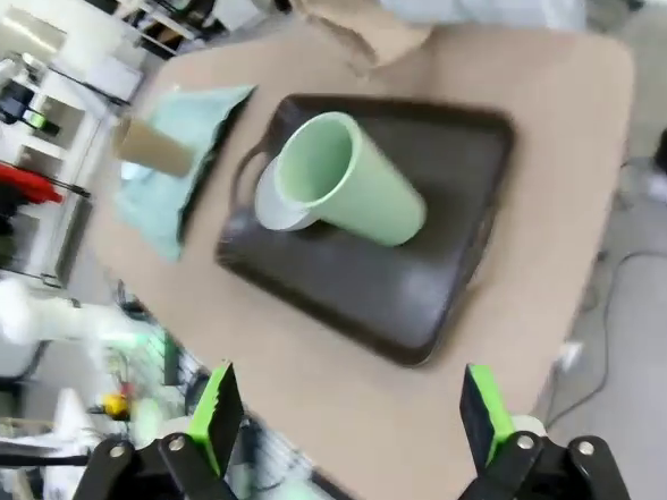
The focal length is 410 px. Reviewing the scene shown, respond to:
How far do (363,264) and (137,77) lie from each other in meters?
4.216

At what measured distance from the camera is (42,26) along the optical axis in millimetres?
2810

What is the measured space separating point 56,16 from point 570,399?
4.703 meters

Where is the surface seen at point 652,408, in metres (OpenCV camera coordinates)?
(0.822, 0.408, 0.773)

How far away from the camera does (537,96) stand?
0.398 metres

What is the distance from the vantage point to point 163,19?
8.635ft

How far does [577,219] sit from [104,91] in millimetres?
4310

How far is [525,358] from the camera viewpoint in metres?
0.349

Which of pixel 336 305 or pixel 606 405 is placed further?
pixel 606 405

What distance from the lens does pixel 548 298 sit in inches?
13.80

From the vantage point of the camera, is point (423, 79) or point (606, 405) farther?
point (606, 405)

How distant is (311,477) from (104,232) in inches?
31.62

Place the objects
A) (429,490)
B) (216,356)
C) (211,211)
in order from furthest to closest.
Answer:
(211,211) → (216,356) → (429,490)

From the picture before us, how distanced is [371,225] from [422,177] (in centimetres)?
11.3

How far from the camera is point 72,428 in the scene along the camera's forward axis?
104.8cm

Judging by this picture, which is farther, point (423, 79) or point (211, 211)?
point (211, 211)

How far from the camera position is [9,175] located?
293.0 centimetres

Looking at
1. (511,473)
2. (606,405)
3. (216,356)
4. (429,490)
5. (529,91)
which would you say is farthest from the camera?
(606,405)

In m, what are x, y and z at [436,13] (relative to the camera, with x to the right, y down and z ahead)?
(0.145, -0.340, 0.508)

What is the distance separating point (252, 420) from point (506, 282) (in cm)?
52.6

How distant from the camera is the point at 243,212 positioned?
62.5 centimetres

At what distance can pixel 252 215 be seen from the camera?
61.5 centimetres

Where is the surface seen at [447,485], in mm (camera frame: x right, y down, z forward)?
(114, 238, 356)
